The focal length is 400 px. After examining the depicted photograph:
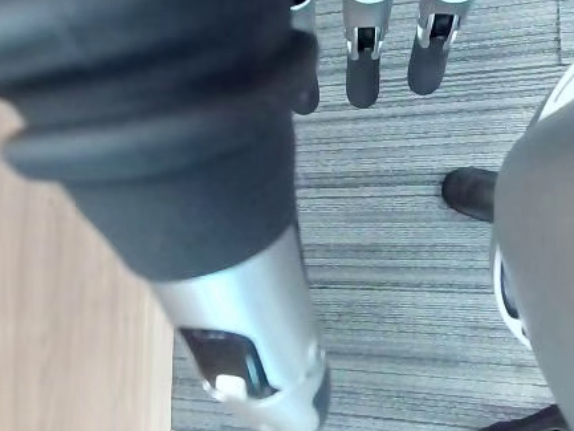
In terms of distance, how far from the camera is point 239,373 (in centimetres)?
6.5

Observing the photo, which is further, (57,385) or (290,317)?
(57,385)

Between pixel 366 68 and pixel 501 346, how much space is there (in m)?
0.492

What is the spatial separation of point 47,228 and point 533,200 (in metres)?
0.720

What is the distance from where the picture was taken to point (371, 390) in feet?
1.897

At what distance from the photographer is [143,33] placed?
3.8 centimetres

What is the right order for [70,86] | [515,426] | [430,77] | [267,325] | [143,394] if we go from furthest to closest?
[143,394], [515,426], [430,77], [267,325], [70,86]

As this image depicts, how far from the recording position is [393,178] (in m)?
0.581

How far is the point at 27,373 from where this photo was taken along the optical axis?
675 mm

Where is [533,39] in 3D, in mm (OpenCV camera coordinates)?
(343, -246, 526)

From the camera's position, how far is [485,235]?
1.760 ft

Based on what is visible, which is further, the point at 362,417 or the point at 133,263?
the point at 362,417

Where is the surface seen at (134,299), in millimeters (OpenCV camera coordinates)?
(-226, 124, 624)

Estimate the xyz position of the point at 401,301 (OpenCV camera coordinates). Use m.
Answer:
(0.164, 0.124, 0.570)

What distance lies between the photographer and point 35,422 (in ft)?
2.181

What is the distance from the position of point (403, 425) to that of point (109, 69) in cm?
63.3

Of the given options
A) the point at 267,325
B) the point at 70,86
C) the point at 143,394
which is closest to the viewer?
the point at 70,86

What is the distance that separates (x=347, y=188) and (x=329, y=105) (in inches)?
5.34

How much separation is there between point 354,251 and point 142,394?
0.372 metres

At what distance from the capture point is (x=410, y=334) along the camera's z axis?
56.4 centimetres

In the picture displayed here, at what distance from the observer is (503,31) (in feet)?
1.770

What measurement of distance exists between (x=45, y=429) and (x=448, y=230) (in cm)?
68.0
